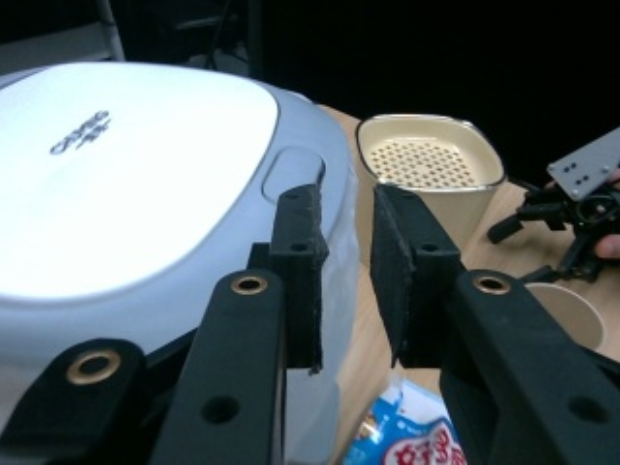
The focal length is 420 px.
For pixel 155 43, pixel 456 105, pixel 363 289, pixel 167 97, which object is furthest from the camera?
pixel 155 43

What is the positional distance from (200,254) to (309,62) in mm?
1377

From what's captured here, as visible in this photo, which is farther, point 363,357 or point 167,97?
point 363,357

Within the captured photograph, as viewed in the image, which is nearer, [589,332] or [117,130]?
[117,130]

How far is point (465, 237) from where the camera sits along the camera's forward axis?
1.415 ft

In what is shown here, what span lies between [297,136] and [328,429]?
22.3 centimetres

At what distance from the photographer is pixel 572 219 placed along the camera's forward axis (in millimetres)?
438

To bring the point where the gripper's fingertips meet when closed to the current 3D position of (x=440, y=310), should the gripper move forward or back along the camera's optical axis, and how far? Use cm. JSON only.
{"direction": "back", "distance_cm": 2.8}

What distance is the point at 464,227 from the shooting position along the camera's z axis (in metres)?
0.413

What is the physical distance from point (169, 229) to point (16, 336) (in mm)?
54

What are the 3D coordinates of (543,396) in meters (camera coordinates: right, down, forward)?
(0.029, 0.021, 0.052)

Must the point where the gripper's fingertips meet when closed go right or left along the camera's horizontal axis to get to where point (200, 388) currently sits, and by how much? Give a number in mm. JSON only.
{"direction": "left", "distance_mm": 26}

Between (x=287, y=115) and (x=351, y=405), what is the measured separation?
259 mm

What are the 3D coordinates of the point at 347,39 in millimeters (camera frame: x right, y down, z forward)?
(111, -563, 1222)

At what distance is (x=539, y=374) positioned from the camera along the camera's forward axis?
0.180 ft

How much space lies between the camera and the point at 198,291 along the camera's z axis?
0.402 feet

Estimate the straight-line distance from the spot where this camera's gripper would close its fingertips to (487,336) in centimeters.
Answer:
5.2

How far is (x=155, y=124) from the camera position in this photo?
195 millimetres

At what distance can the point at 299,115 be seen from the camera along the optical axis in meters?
0.208

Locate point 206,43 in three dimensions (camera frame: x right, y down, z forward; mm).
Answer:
(-563, -1028, 2290)

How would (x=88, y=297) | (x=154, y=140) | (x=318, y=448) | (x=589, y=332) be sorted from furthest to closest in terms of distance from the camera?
1. (x=589, y=332)
2. (x=318, y=448)
3. (x=154, y=140)
4. (x=88, y=297)

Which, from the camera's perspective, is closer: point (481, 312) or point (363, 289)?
point (481, 312)

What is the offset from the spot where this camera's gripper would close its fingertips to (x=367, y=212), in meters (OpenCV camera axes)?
(0.046, -0.023, 0.314)

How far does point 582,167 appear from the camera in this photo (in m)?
0.399

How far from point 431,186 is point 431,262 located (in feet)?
1.162

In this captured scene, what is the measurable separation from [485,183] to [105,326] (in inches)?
15.29

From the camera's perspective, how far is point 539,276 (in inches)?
16.77
